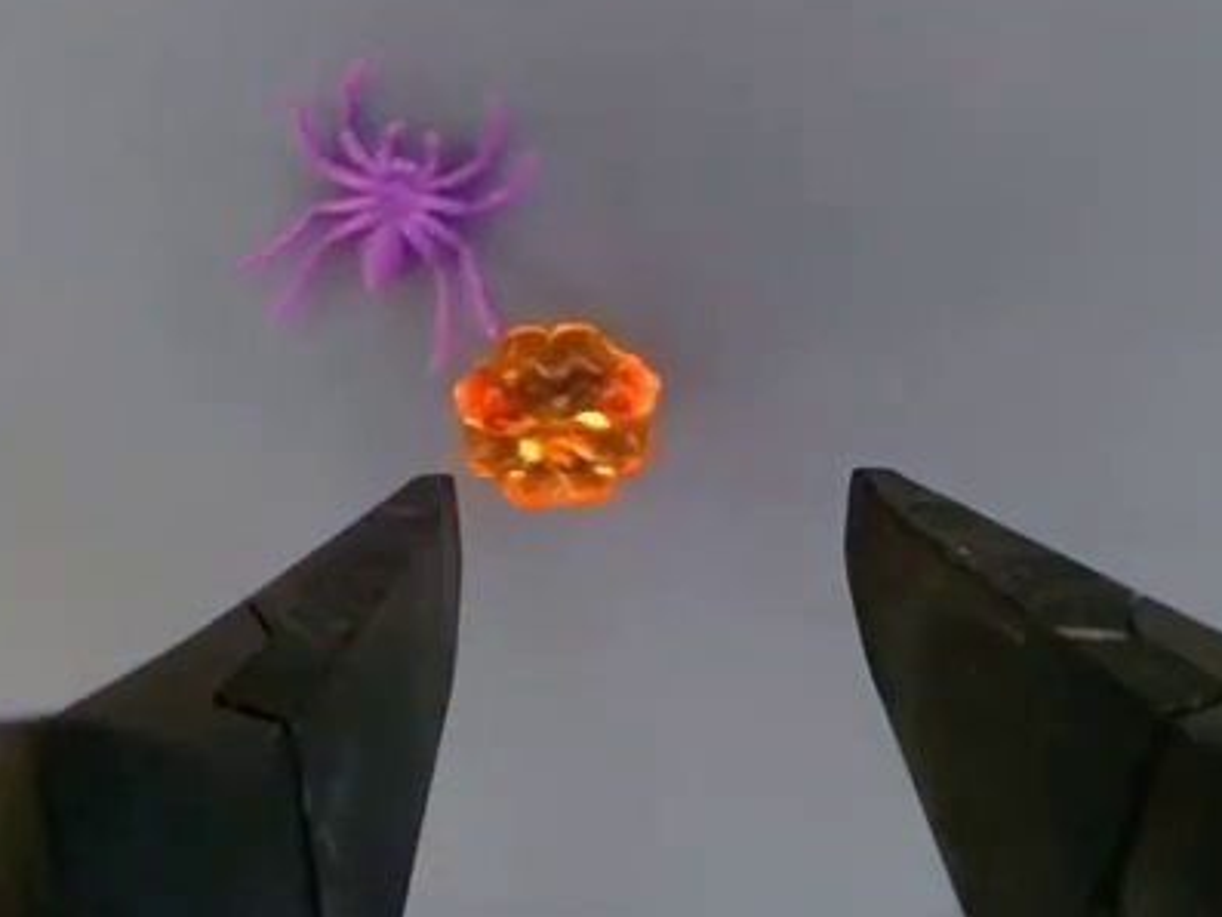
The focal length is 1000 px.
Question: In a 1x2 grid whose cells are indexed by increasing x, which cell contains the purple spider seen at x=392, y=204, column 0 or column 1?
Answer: Column 0.

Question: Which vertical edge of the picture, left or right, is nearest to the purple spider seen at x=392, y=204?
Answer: Left.

